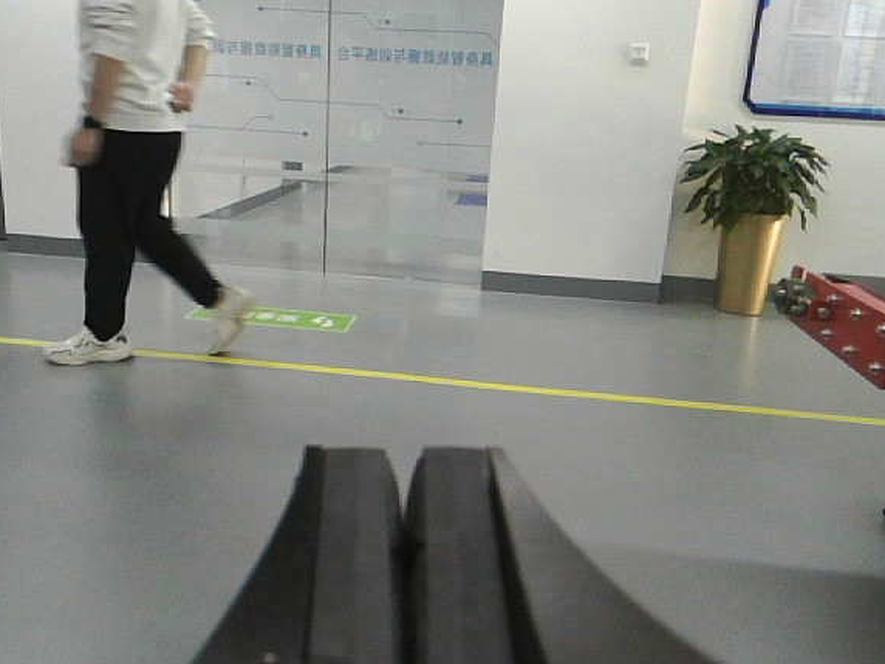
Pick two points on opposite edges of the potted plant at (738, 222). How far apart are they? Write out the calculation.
Real span ≈ 89.5 cm
Edge pixels: (717, 305), (764, 129)
Apparent span = √((764 − 717)² + (305 − 129)²) = 182 px
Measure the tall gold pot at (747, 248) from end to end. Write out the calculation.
Real span ≈ 49.5 cm
Edge pixels: (732, 311), (756, 215)
Apparent span = √((756 − 732)² + (311 − 215)²) = 99 px
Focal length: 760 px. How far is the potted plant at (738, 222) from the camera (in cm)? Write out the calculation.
Distance from the camera = focal length × real span ÷ apparent span = 760 × 89.5 ÷ 182 = 373.7 cm
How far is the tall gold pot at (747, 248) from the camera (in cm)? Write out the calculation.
Distance from the camera = focal length × real span ÷ apparent span = 760 × 49.5 ÷ 99 = 380.0 cm
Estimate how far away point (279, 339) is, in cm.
310.1
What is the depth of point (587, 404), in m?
2.598
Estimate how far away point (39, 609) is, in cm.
147.5
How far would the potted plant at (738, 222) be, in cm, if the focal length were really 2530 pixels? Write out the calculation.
Distance from the camera = focal length × real span ÷ apparent span = 2530 × 89.5 ÷ 182 = 1244.1 cm
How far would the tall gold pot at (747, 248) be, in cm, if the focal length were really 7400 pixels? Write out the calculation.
Distance from the camera = focal length × real span ÷ apparent span = 7400 × 49.5 ÷ 99 = 3700.0 cm
